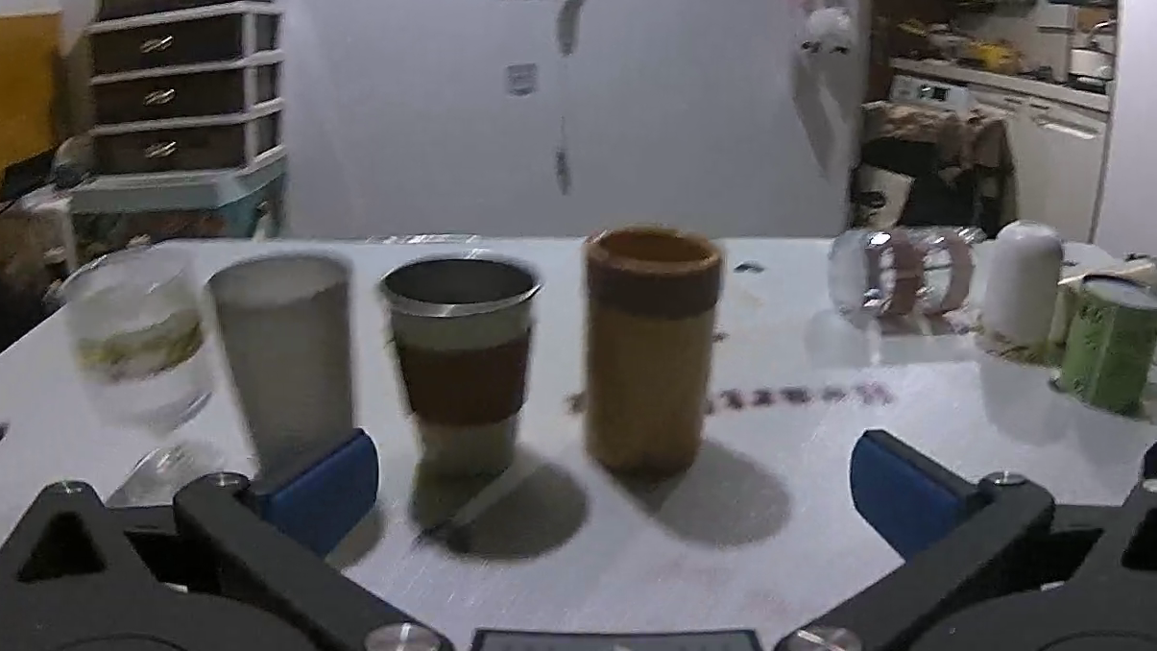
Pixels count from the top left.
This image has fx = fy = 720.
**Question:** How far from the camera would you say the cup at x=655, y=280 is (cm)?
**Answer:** 32.6cm

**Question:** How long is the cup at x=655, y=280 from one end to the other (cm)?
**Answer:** 13.0cm

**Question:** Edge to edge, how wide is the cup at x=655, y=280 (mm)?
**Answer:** 61mm

